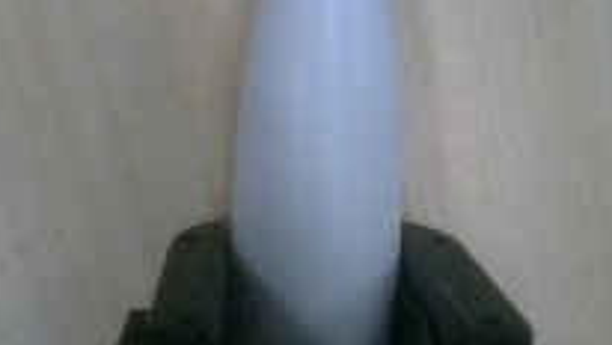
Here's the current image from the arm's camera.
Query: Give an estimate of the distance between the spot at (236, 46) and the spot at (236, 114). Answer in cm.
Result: 1.1
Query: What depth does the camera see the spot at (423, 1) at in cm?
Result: 11.0
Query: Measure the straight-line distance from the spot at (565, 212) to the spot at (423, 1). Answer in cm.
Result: 4.5
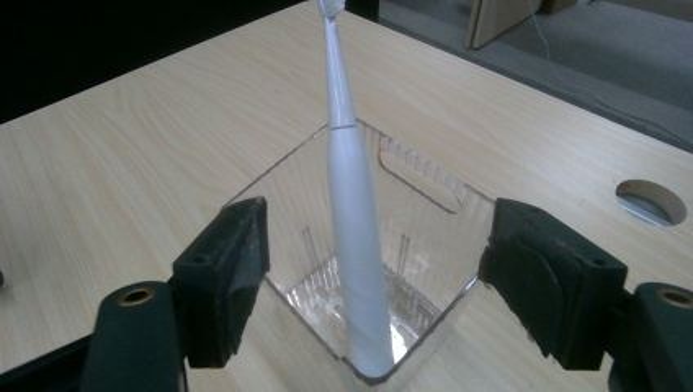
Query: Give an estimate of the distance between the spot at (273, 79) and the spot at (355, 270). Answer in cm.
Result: 32.1
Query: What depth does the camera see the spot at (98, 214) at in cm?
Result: 31.5
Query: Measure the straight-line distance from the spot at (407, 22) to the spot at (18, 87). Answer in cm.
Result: 182.0
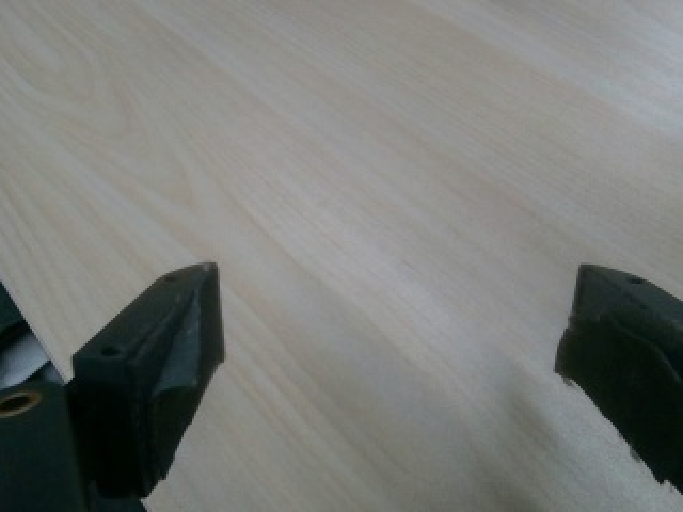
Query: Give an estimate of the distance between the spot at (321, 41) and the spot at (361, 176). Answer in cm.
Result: 7.3
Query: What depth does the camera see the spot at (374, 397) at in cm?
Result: 12.7
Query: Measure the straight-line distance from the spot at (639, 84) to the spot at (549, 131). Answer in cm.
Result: 4.1
